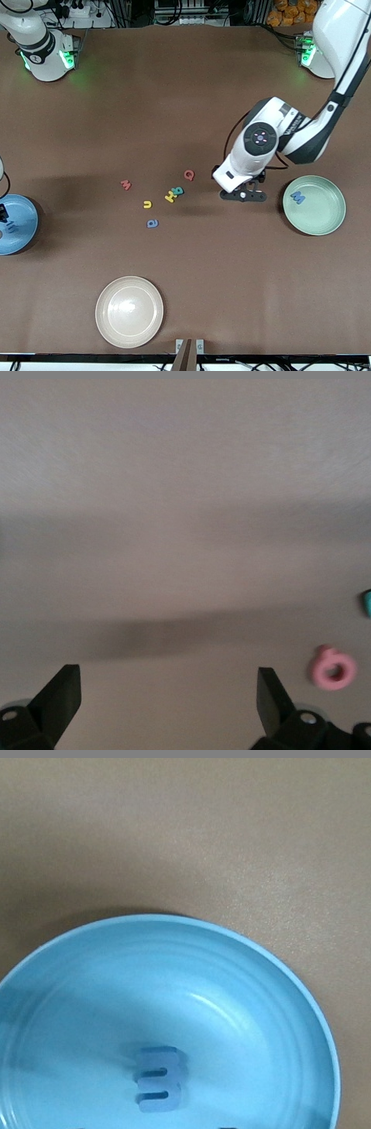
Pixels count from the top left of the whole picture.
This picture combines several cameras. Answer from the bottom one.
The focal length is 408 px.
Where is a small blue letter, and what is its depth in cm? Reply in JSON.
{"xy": [159, 1081], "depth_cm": 22.4}
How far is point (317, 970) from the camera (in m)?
0.223
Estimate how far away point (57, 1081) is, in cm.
23.0
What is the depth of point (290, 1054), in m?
0.224
